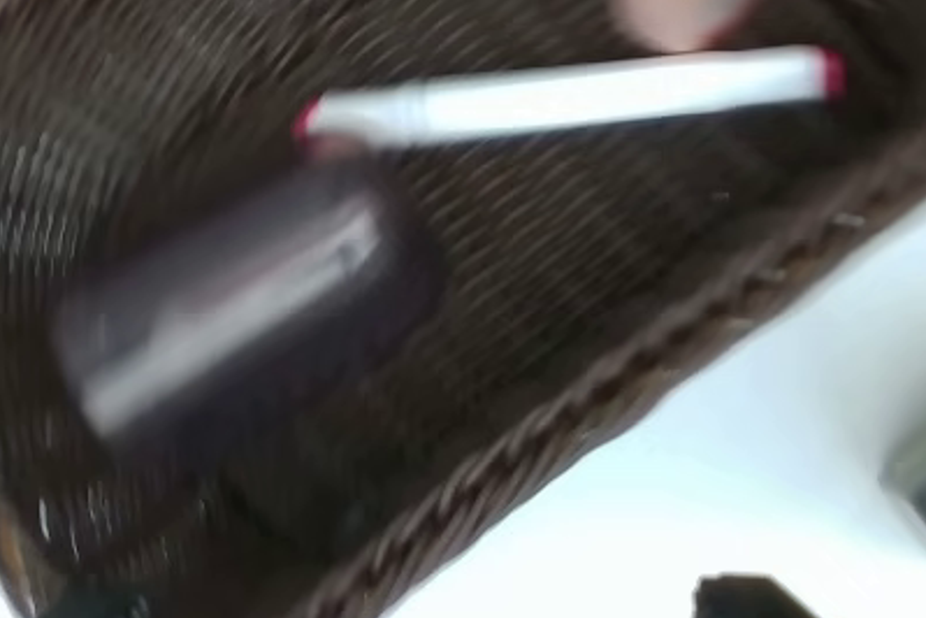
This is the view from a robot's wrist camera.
- I'd like to know the width of the white marker at [576, 96]. [inches] Answer in a sentence.
- It measures about 0.7 inches.
- What's the end-to-end length of the white marker at [576, 96] (inches)? Tell me briefly.
- About 6.1 inches.
- What distance is there between the white marker at [576, 96] and the dark basket at [595, 391] (inches)? Answer in a sentence.
- It's about 4.2 inches.
